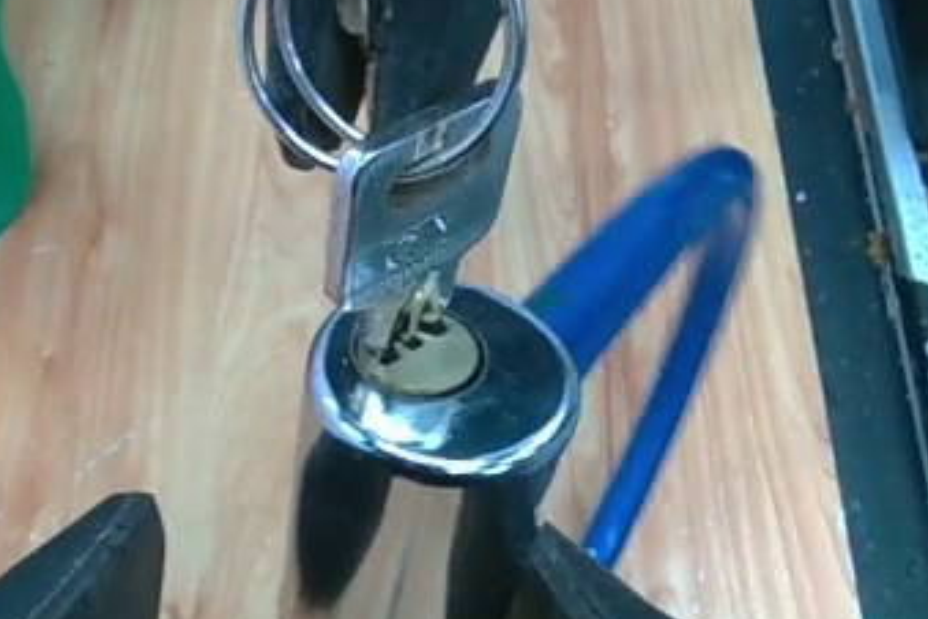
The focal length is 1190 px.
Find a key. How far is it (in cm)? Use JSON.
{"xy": [401, 234], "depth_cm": 9.4}
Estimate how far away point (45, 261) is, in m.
0.443
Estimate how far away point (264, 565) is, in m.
0.378
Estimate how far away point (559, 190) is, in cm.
42.4
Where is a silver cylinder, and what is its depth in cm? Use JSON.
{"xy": [425, 461], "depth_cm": 9.8}
